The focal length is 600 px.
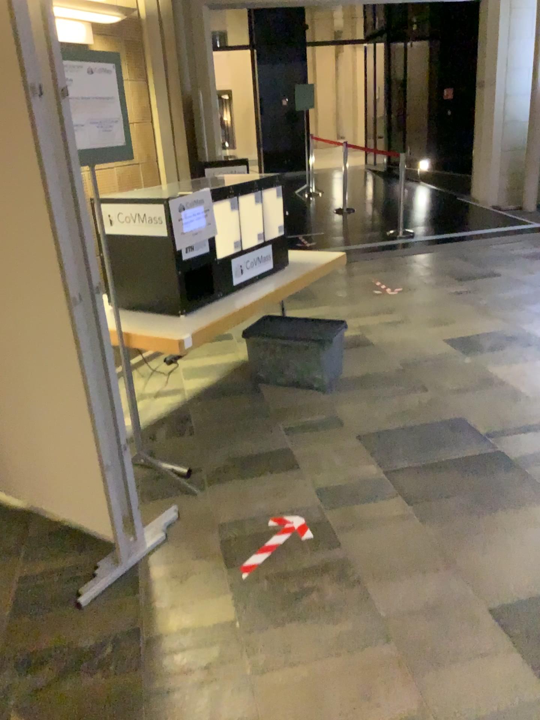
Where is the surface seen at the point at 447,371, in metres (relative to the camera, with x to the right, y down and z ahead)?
(1.10, 0.12, 3.72)

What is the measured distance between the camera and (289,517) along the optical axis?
247 centimetres

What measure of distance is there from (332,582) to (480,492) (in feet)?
2.72

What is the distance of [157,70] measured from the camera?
4.03 meters

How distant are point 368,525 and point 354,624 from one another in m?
0.52

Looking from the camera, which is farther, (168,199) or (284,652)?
(168,199)

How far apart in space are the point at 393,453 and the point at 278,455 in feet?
1.82

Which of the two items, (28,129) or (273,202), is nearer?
(28,129)

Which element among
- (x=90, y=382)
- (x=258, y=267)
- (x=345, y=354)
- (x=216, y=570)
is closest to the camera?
(x=90, y=382)

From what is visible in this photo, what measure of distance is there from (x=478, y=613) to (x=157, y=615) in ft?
3.43

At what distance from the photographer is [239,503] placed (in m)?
2.59

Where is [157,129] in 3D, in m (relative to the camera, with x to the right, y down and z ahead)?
(-0.76, -1.52, 4.10)

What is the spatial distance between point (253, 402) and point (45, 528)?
1.39m

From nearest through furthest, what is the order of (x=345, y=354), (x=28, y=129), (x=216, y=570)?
(x=28, y=129)
(x=216, y=570)
(x=345, y=354)

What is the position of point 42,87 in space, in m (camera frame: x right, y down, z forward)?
(-0.66, -0.78, 1.76)

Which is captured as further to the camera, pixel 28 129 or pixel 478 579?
pixel 478 579

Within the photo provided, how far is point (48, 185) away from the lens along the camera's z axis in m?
1.76

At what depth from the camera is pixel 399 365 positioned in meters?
3.85

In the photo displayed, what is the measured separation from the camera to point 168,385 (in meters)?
3.82

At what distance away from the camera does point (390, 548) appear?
7.37 feet

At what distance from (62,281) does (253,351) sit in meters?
1.93

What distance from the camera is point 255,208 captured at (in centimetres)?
318

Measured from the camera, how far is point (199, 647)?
73.8 inches
